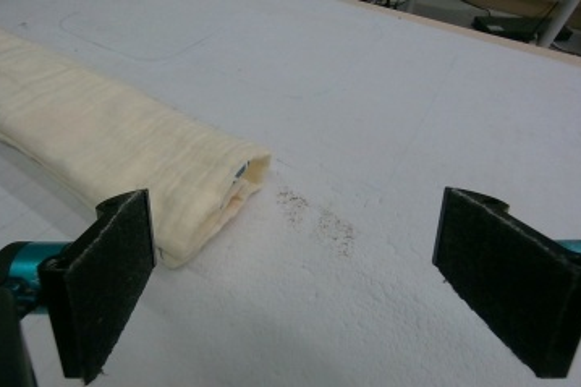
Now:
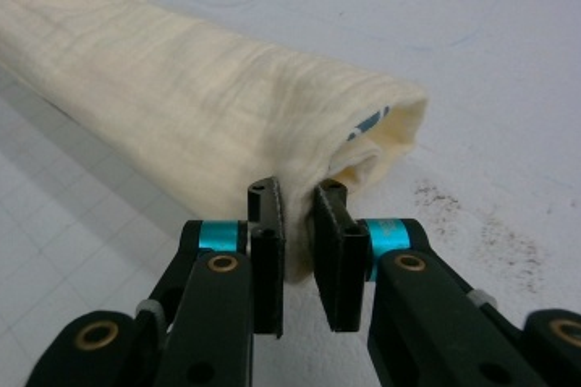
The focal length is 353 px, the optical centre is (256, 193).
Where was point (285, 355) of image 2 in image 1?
[173, 306]
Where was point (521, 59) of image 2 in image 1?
[362, 106]
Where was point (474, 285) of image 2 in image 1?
[310, 254]
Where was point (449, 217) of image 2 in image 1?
[298, 211]
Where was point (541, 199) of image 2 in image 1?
[360, 198]
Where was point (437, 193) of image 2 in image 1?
[293, 195]
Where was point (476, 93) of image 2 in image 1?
[329, 128]
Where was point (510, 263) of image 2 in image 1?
[334, 238]
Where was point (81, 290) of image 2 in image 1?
hidden
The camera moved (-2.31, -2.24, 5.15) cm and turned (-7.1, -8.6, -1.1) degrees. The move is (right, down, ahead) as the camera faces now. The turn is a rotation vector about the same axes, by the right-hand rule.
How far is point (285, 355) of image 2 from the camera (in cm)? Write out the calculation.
Match in image 1: (173, 306)
Lens distortion: small
With the camera's turn undone = (173, 306) rotated by (7.1, 8.6, 1.1) degrees = (227, 256)
Shift in y = 256 − 355 = -99 px
Pixels from centre = 256 − 193 = 63 px
Depth = (focal length × move down − pixels from centre × move ahead) ÷ shift = (353 × (-2.24) − 63 × 5.15) ÷ (-99) = (-790.72 − 324.45) ÷ (-99) = -1115.17 ÷ (-99) = 11.3 cm
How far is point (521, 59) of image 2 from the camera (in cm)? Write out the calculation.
Match in image 1: (362, 106)
Lens distortion: small
With the camera's turn undone = (362, 106) rotated by (7.1, 8.6, 1.1) degrees = (431, 54)
Shift in x = 431 − 521 = -90 px
Pixels from centre = 431 − 256 = 175 px
Depth = (focal length × move right − pixels from centre × move ahead) ÷ shift = (353 × (-2.31) − 175 × 5.15) ÷ (-90) = (-815.43 − 901.25) ÷ (-90) = -1716.68 ÷ (-90) = 19.1 cm
